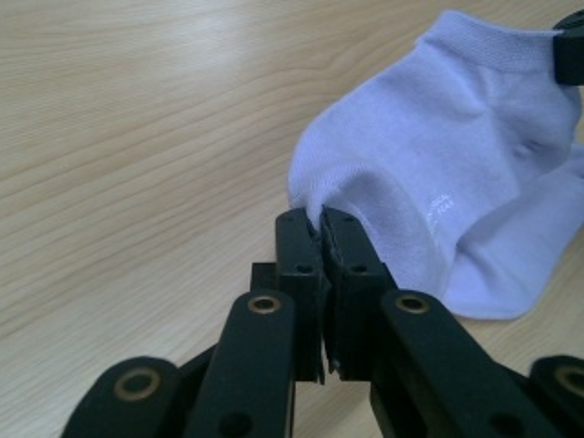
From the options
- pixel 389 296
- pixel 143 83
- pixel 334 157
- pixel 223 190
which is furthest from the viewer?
pixel 143 83

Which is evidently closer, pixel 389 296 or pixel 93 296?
pixel 389 296

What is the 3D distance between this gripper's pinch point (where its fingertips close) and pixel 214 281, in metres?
0.082

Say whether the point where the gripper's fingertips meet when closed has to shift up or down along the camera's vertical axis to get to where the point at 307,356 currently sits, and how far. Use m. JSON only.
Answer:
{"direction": "down", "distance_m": 0.020}

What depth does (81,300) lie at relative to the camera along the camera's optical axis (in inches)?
6.49

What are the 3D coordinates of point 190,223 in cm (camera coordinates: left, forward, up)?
(5.1, 19.5, -0.2)

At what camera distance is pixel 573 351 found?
205mm

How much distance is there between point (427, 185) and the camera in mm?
164

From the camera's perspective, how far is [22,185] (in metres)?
0.185

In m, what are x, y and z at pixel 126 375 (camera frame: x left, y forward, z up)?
(0.025, 0.058, -0.023)

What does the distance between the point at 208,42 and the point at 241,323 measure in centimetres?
24.8

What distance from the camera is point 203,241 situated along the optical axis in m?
0.191

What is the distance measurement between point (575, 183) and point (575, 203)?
0.018 meters

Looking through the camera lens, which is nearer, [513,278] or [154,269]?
[154,269]

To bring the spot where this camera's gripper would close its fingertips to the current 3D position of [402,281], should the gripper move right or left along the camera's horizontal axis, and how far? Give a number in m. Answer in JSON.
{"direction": "right", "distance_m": 0.030}

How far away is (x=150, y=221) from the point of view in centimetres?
19.1

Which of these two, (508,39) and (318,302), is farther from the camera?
(508,39)

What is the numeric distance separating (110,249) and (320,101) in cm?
15.9

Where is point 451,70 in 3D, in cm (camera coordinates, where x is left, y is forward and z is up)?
(-6.6, 16.6, 6.1)

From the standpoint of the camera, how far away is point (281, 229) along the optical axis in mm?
97

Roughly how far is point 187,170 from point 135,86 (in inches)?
2.71

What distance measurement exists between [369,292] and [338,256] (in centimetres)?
1.1

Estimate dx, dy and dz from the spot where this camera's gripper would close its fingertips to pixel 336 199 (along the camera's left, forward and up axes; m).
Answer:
(-0.009, 0.000, 0.013)

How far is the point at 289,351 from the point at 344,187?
63mm

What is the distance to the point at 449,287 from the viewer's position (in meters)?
0.205

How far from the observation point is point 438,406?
53mm

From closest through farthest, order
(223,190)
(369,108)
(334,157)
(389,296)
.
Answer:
(389,296) < (334,157) < (369,108) < (223,190)
